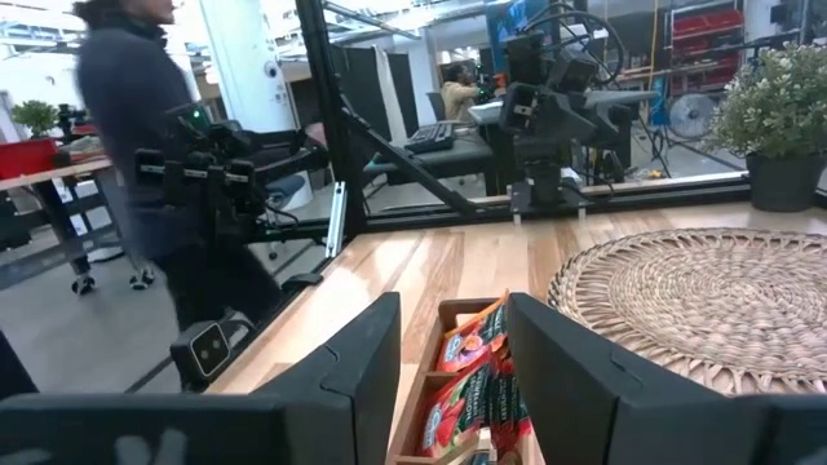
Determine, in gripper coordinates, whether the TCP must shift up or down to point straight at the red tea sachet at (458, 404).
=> down
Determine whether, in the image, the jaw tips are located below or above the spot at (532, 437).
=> above
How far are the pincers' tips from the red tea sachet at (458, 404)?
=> about 0.177 m
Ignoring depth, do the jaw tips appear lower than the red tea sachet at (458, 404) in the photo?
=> no
